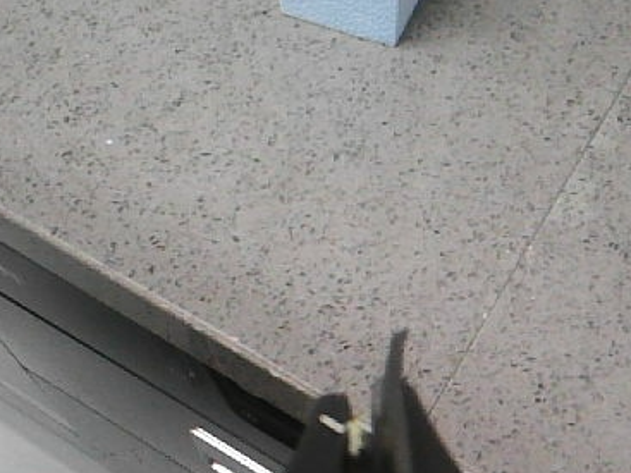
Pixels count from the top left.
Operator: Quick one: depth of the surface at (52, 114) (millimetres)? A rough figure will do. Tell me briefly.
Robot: The camera is 380 mm from the surface at (52, 114).
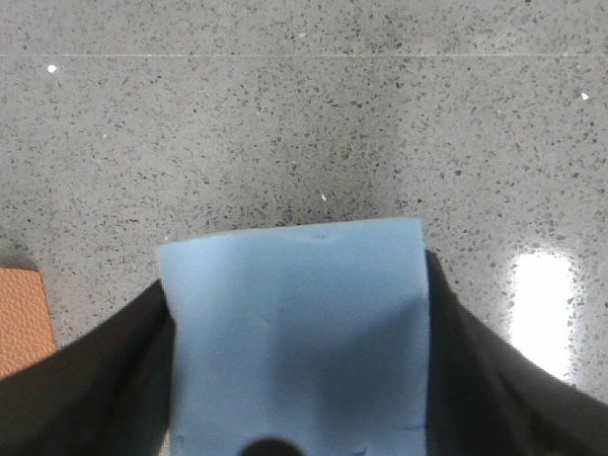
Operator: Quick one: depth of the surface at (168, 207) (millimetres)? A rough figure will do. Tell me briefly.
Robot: The camera is 277 mm from the surface at (168, 207).
